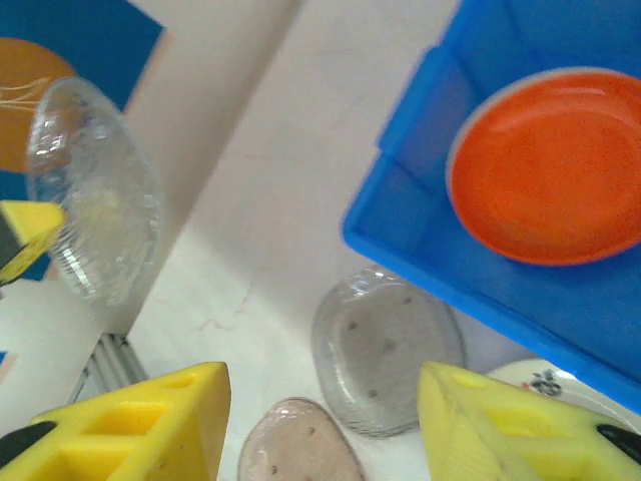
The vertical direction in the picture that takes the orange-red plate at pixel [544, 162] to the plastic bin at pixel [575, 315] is down.
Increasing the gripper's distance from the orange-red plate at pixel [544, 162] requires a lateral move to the left.
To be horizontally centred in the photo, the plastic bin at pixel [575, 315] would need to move left.
